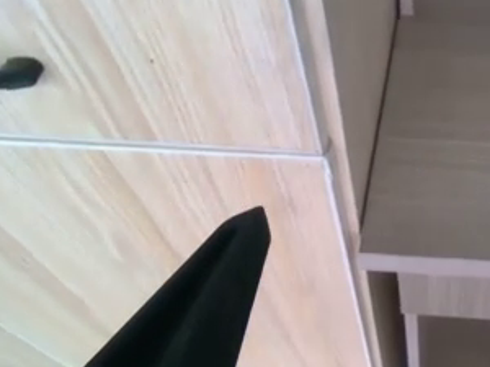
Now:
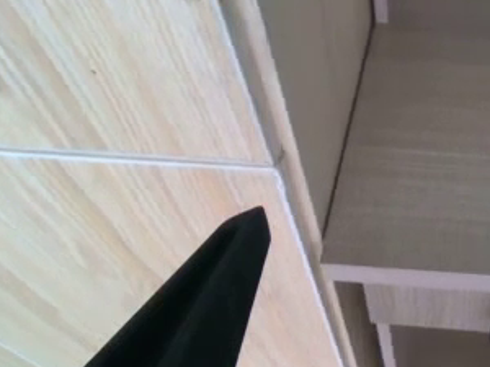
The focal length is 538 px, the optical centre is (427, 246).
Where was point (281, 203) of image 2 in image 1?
[327, 192]
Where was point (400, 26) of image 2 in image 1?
[425, 19]
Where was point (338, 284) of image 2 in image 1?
[371, 274]
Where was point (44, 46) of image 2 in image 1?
[105, 35]
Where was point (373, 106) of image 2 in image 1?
[402, 98]
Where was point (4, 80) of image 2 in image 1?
[59, 70]
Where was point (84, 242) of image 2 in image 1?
[121, 234]
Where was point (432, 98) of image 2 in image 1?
[460, 89]
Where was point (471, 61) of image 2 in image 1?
out of view
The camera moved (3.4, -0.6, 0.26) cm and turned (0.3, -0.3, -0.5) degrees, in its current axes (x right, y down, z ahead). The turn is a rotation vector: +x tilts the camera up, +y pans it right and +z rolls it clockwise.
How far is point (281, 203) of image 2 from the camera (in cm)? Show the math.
In image 1: (327, 192)
Lens distortion: small
With the camera's turn undone = (327, 192) rotated by (-0.3, 0.3, 0.5) degrees = (330, 194)
Shift in x = 330 − 281 = 49 px
Pixels from centre = 330 − 427 = -97 px
Depth = (focal length × move right − pixels from centre × move ahead) / shift = (538 × 3.4 − (-97) × 0.26) / 49 = (1829.2 − (-25.22)) / 49 = 1854.42 / 49 = 37.8 cm
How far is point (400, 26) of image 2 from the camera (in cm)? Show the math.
In image 1: (425, 19)
Lens distortion: small
With the camera's turn undone = (425, 19) rotated by (-0.3, 0.3, 0.5) degrees = (430, 22)
Shift in x = 430 − 400 = 30 px
Pixels from centre = 430 − 427 = 3 px
Depth = (focal length × move right − pixels from centre × move ahead) / shift = (538 × 3.4 − 3 × 0.26) / 30 = (1829.2 − 0.78) / 30 = 1828.42 / 30 = 60.9 cm
